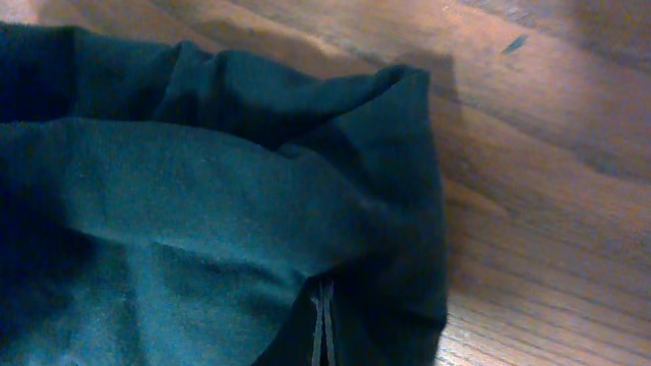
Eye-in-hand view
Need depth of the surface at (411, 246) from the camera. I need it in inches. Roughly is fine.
4 in
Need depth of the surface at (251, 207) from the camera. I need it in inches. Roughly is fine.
4 in
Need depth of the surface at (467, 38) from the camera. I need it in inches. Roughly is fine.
4 in
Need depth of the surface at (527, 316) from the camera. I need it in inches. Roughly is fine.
4 in
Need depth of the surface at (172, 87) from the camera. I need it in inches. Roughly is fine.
4 in
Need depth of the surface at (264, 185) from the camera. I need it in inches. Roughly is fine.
4 in
